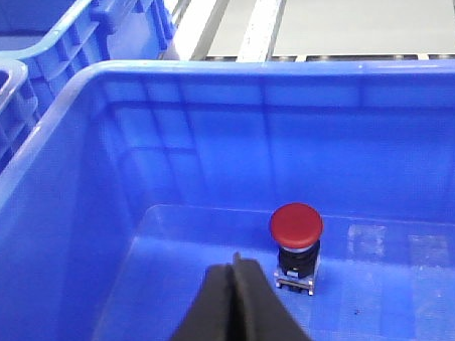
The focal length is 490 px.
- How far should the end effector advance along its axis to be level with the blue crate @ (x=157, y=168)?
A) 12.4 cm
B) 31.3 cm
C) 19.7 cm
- B
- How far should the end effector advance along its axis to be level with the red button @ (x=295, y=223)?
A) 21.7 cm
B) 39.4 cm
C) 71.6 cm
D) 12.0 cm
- A
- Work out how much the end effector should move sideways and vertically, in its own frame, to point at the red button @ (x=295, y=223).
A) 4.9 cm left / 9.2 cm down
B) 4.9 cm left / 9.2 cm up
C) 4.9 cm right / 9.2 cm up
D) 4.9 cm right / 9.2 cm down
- D
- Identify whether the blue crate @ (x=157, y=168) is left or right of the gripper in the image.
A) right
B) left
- B
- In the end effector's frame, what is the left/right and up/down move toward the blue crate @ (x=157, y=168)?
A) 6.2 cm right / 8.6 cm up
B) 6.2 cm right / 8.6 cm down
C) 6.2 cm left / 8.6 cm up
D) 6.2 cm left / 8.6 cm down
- D
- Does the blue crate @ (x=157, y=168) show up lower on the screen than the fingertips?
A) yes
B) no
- B
